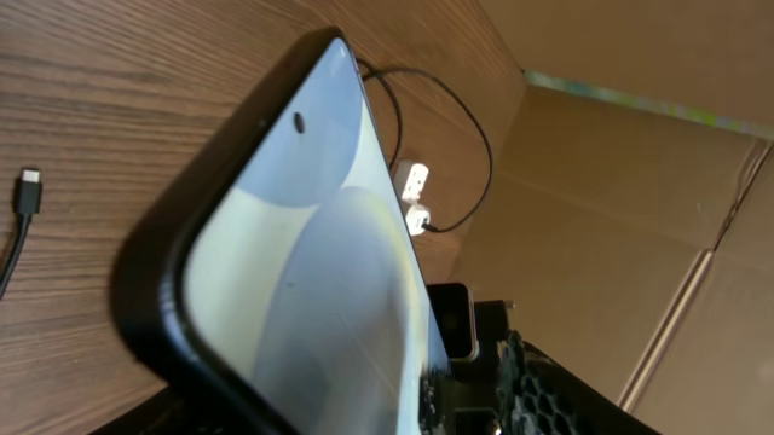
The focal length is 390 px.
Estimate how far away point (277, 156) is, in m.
0.061
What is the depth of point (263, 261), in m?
0.056
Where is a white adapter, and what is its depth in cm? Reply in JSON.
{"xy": [413, 173], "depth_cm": 58.2}
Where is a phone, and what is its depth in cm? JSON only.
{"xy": [270, 303], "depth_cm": 5.6}
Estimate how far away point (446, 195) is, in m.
0.771
